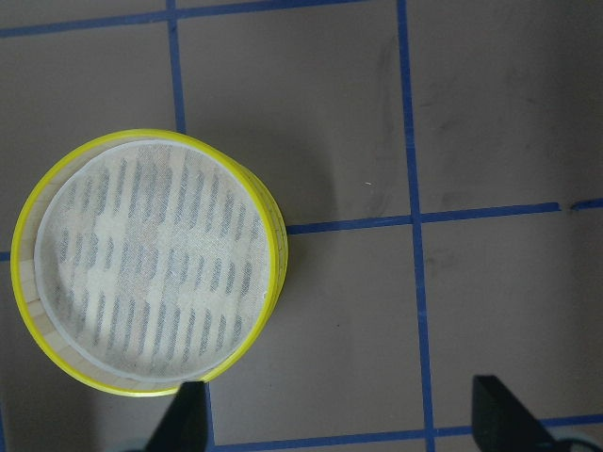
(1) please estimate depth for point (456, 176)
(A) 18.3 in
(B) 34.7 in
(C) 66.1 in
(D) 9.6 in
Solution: (A)
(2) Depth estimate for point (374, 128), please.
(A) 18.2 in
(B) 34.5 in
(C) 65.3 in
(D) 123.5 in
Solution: (A)
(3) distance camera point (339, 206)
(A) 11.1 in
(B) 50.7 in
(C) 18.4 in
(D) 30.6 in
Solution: (C)
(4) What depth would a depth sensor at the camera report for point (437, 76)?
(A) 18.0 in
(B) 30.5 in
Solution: (A)
